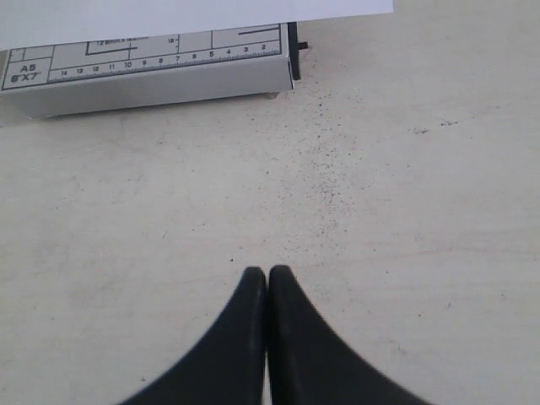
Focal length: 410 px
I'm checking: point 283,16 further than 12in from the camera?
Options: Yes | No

No

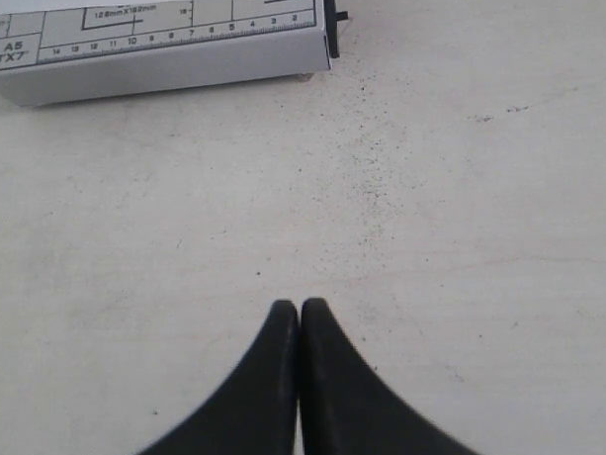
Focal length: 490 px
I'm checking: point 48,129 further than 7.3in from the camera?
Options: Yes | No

Yes

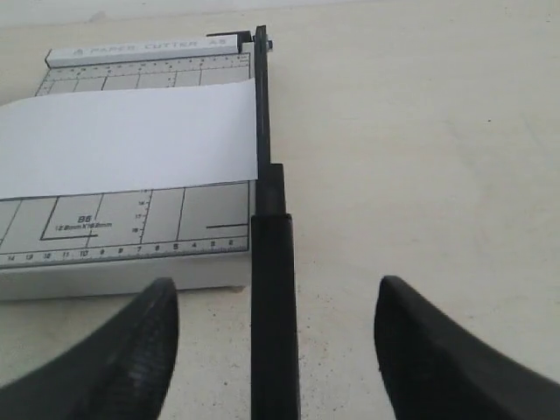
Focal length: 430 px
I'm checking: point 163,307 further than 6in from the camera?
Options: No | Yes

No

